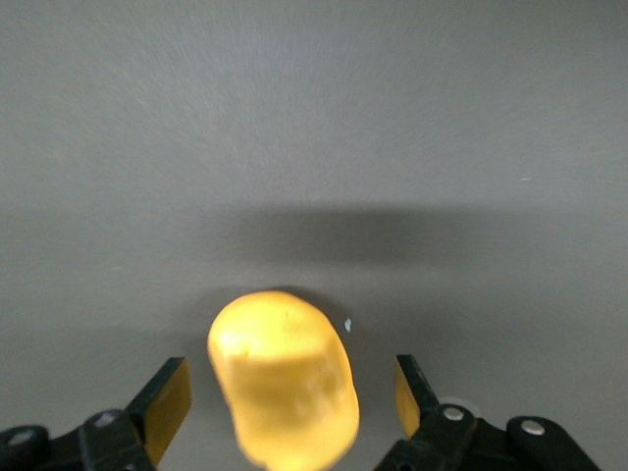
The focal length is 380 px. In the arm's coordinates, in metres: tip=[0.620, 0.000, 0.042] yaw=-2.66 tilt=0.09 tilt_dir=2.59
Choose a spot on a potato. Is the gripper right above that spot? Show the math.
Potato: at (283, 377)
Where the gripper would land: (293, 378)
Gap right in the image ~ -0.004 m
Gap up in the image ~ 0.001 m
Image right, in the arm's axes = (cos(yaw), sin(yaw)) = (cos(-2.66), sin(-2.66)) = (-0.886, -0.463)
Image up, in the arm's axes = (-sin(yaw), cos(yaw)) = (0.463, -0.886)
Move = gap right * image right + gap up * image up = -0.004 * (-0.886, -0.463) + 0.001 * (0.463, -0.886) = (0.004, 0.001) m
New position = tip + move = (0.620, 0.000) + (0.004, 0.001) = (0.624, 0.001) m
Distance to move = sqrt(0.004**2 + 0.001**2) = 0.004 m
Lined up (within 0.02 m)? 0.004 < 0.02, so yes
